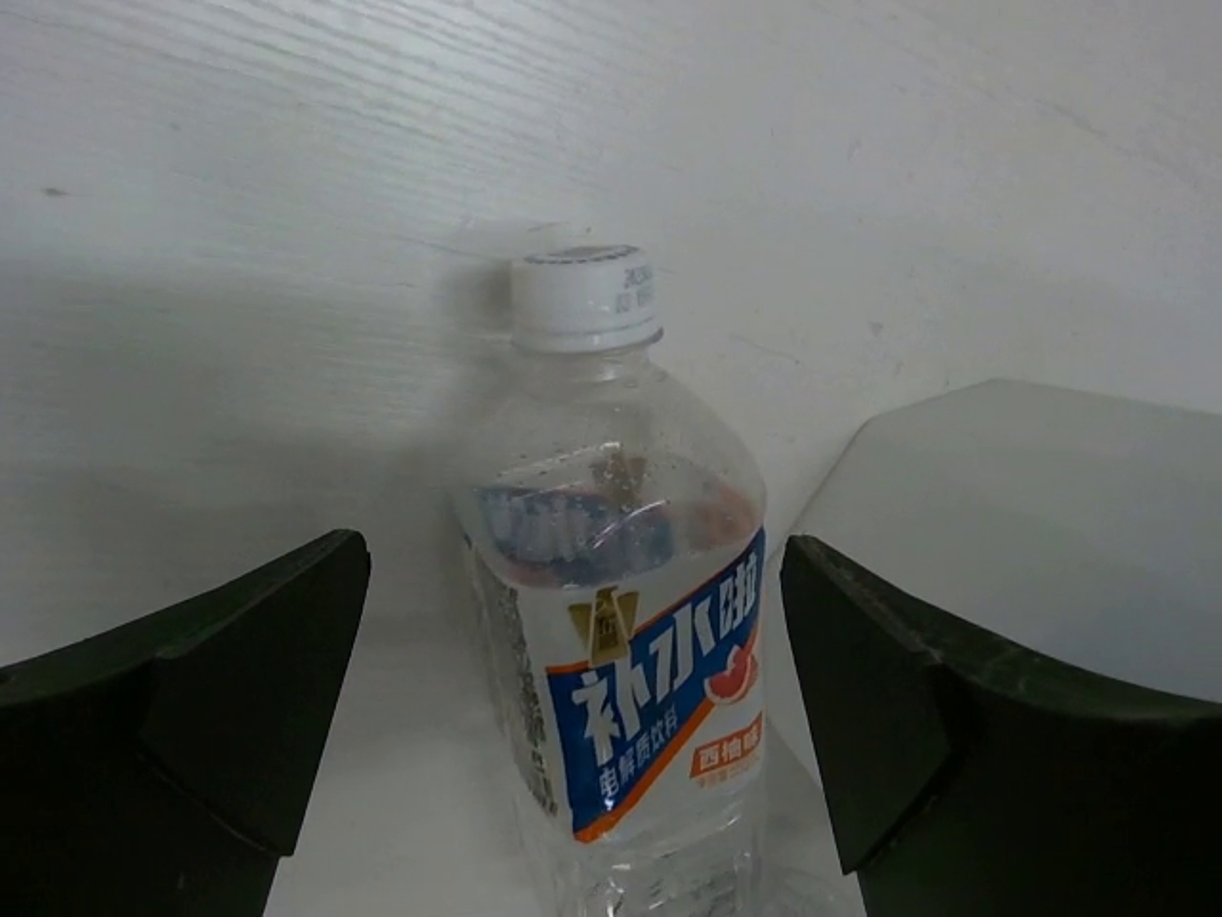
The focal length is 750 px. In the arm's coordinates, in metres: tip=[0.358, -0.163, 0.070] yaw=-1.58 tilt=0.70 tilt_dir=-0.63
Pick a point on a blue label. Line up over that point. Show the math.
Blue label: at (631, 711)
Where the gripper would land: (569, 550)
Gap right in the picture ≈ 0.009 m
Gap up in the picture ≈ -0.035 m
Picture right, in the arm's axes = (cos(yaw), sin(yaw)) = (cos(-1.58), sin(-1.58)) = (-0.009, -1.000)
Picture up, in the arm's axes = (-sin(yaw), cos(yaw)) = (1.000, -0.009)
Move = gap right * picture right + gap up * picture up = 0.009 * (-0.009, -1.000) + (-0.035) * (1.000, -0.009) = (-0.035, -0.009) m
Target = tip + move = (0.358, -0.163) + (-0.035, -0.009) = (0.323, -0.172) m
Distance to move = sqrt((-0.035)^2 + (-0.009)^2) = 0.036 m
Already lined up (within 0.02 m)? 0.036 >= 0.02, so no
